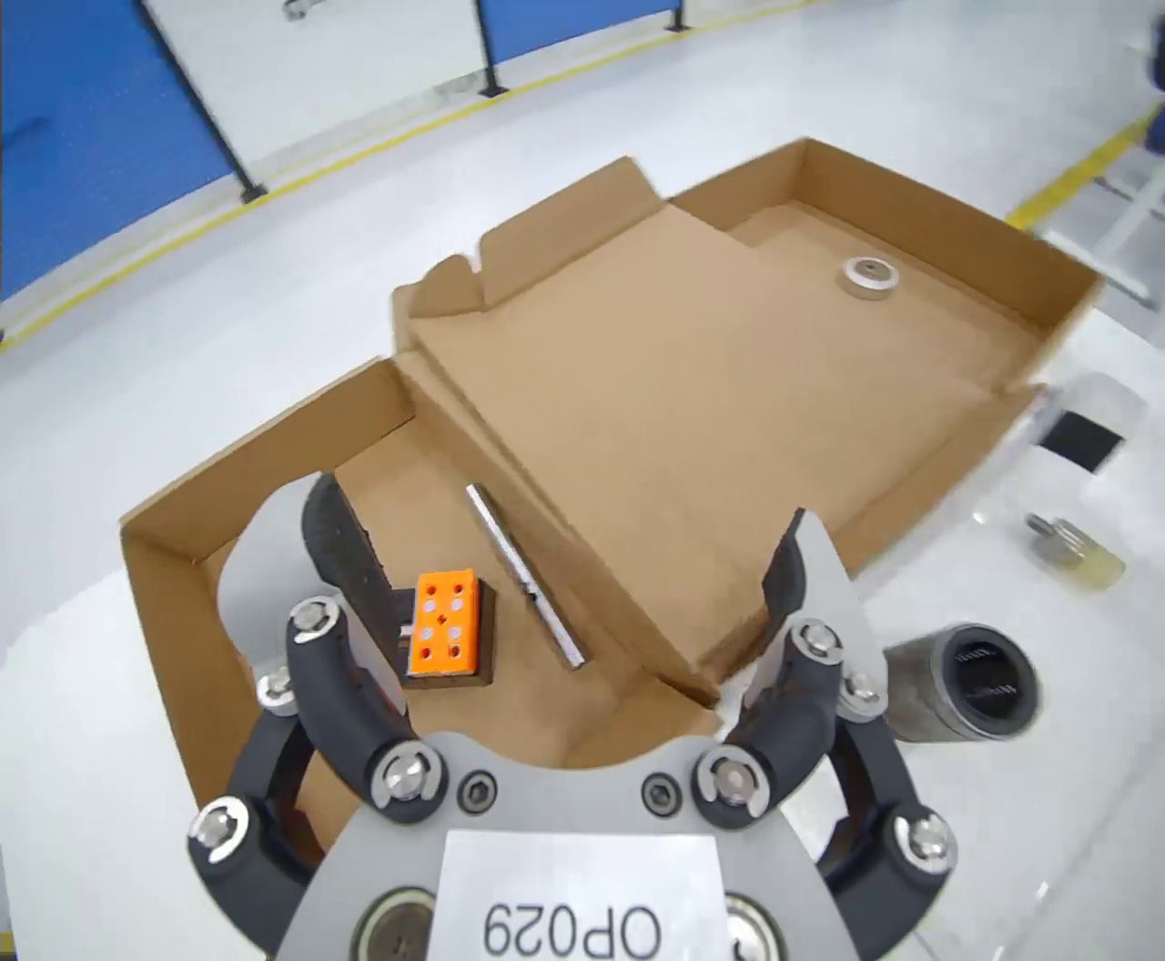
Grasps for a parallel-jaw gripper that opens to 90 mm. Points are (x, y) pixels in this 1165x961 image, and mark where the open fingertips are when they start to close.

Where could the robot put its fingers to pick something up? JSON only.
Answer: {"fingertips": [[832, 270], [904, 294]]}

